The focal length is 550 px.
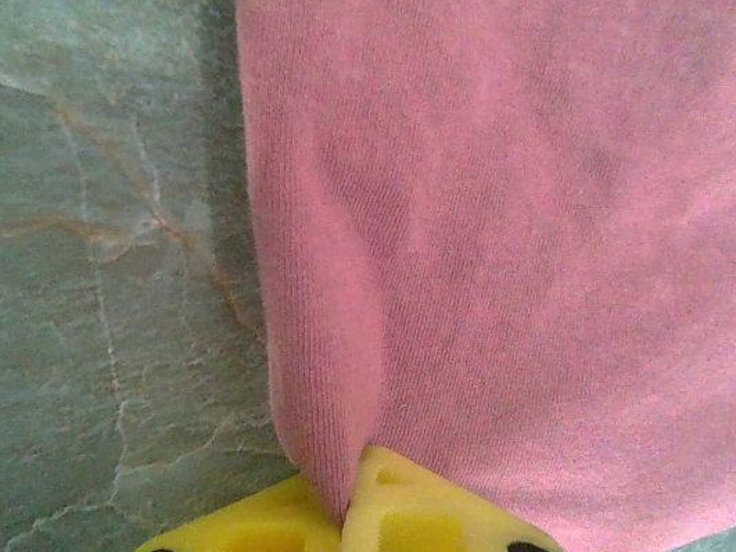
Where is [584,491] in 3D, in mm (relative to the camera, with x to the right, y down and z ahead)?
(43, 43, 111)

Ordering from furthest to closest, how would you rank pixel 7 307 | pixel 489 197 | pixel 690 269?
1. pixel 690 269
2. pixel 489 197
3. pixel 7 307

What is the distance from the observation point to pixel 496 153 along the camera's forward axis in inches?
3.56

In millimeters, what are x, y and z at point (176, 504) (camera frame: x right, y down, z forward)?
(-30, 36, 84)

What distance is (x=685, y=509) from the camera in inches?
4.94

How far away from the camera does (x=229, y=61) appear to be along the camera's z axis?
0.245 ft

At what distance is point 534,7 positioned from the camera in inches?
3.52

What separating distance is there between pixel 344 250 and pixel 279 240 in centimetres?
1.0

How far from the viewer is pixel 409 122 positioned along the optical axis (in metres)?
0.082

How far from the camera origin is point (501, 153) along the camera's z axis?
9.1 centimetres

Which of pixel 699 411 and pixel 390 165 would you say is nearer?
pixel 390 165

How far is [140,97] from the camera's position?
0.070 m

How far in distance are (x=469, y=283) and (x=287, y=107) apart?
41 millimetres

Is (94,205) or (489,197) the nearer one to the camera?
(94,205)

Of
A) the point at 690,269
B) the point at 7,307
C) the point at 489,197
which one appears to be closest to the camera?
the point at 7,307

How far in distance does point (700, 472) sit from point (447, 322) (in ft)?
0.263

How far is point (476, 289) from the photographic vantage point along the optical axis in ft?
0.305

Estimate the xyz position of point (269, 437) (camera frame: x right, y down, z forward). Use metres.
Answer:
(-0.016, 0.027, 0.090)

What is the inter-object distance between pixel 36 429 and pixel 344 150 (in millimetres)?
58

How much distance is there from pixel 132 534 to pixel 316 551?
36 mm

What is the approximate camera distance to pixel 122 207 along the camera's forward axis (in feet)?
0.236

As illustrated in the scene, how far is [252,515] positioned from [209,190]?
0.148 ft

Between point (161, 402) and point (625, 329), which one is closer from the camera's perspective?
point (161, 402)
